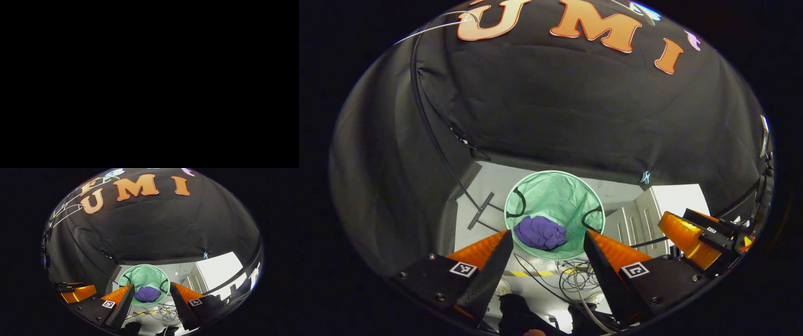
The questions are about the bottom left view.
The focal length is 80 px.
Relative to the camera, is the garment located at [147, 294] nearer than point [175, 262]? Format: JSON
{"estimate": true}
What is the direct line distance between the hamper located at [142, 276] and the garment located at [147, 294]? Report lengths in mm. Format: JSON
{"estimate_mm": 236}
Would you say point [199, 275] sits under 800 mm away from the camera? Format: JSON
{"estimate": true}
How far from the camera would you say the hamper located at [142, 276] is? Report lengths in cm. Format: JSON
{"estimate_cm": 75.3}
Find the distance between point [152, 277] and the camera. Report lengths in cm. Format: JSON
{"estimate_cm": 79.1}
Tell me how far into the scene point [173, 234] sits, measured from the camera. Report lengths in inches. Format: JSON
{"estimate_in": 33.4}
